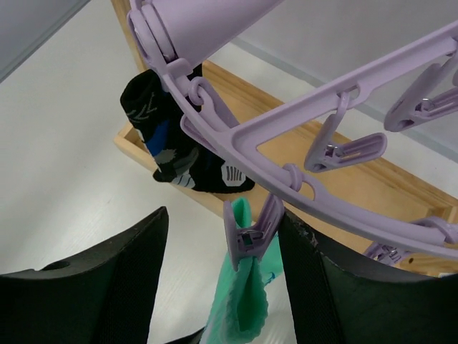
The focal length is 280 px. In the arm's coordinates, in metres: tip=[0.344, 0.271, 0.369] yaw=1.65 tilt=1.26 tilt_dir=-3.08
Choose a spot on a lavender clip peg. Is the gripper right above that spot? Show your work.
Lavender clip peg: pixel (250, 241)
Going straight down, the gripper lands at: (216, 264)
Gap right in the image ≈ 0.014 m
Gap up in the image ≈ -0.015 m, ignoring height (the point only appears above the landing spot because of the viewpoint)
Image right, in the arm's axes = (cos(yaw), sin(yaw)) = (cos(1.65), sin(1.65)) = (-0.079, 0.997)
Image up, in the arm's axes = (-sin(yaw), cos(yaw)) = (-0.997, -0.079)
Move = gap right · image right + gap up · image up = 0.014 · (-0.079, 0.997) + (-0.015) · (-0.997, -0.079) = (0.014, 0.015) m
Goal = tip + move = (0.344, 0.271) + (0.014, 0.015) = (0.358, 0.286) m
Length of the move = √(0.014² + 0.015²) = 0.021 m
Lined up (within 0.02 m)? 0.021 ≥ 0.02, so no
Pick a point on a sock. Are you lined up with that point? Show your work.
Sock: pixel (139, 100)
Going straight down, the gripper lands at: (216, 264)
Gap right in the image ≈ -0.059 m
Gap up in the image ≈ 0.084 m
Image right, in the arm's axes = (cos(yaw), sin(yaw)) = (cos(1.65), sin(1.65)) = (-0.079, 0.997)
Image up, in the arm's axes = (-sin(yaw), cos(yaw)) = (-0.997, -0.079)
Move = gap right · image right + gap up · image up = -0.059 · (-0.079, 0.997) + 0.084 · (-0.997, -0.079) = (-0.079, -0.065) m
Goal = tip + move = (0.344, 0.271) + (-0.079, -0.065) = (0.265, 0.206) m
Length of the move = √((-0.079)² + (-0.065)²) = 0.102 m
Lined up (within 0.02 m)? 0.102 ≥ 0.02, so no
